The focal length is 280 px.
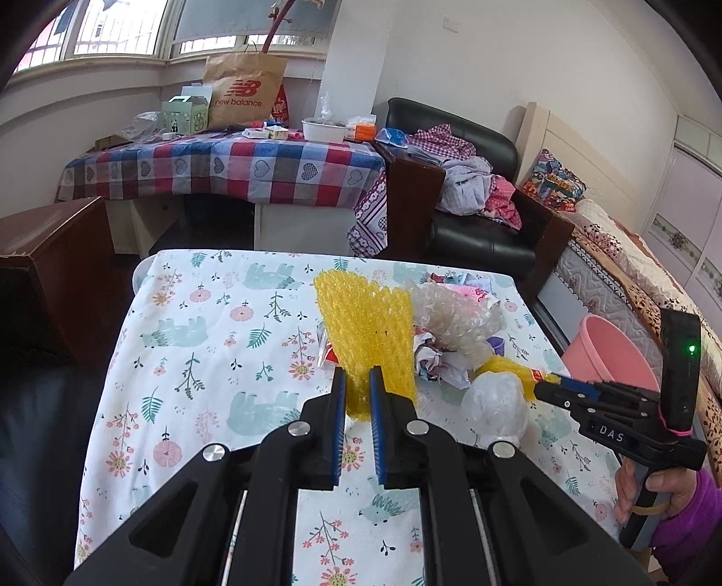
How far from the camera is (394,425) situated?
80mm

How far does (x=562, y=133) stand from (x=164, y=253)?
202.2 cm

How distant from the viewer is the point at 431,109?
3.651 feet

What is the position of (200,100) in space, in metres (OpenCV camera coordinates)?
(-0.625, -0.814, 0.735)

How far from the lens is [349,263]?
33.4cm

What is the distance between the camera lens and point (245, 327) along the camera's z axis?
0.241 metres

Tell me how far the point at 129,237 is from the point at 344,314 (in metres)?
1.166

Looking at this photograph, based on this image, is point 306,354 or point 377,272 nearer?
point 306,354

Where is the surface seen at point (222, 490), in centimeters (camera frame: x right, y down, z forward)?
(-3.4, 4.5, 5.1)

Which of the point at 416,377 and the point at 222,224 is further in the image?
the point at 222,224

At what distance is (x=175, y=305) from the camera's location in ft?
0.782

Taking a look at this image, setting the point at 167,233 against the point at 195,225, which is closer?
the point at 167,233

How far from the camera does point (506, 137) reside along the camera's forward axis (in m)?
1.301

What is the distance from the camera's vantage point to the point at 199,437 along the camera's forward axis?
15.6 cm

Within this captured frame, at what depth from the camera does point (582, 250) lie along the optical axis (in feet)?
3.019

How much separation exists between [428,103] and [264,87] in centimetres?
87.2

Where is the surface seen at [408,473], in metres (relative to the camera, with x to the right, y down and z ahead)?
(0.013, 0.044, 0.063)

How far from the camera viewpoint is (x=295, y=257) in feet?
1.049

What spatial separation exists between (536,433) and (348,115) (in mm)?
1396

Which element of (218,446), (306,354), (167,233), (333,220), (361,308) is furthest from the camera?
(167,233)

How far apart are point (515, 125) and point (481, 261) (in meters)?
1.104

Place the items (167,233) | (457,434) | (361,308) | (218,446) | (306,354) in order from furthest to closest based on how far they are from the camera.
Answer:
(167,233) → (306,354) → (457,434) → (361,308) → (218,446)

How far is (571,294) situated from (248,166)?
1382mm
